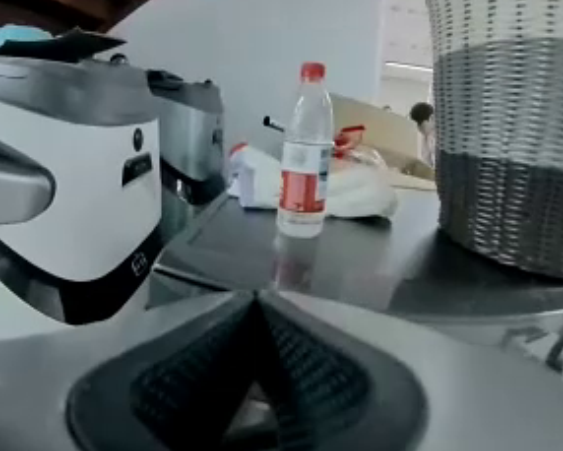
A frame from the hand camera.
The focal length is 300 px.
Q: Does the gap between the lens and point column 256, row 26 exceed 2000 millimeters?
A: No
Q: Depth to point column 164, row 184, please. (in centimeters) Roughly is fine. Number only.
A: 114
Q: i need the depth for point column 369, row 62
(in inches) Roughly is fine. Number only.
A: 59
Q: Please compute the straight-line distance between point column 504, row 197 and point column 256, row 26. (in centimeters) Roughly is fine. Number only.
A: 154
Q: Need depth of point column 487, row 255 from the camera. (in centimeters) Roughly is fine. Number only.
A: 38
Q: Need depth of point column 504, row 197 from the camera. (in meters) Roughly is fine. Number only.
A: 0.34
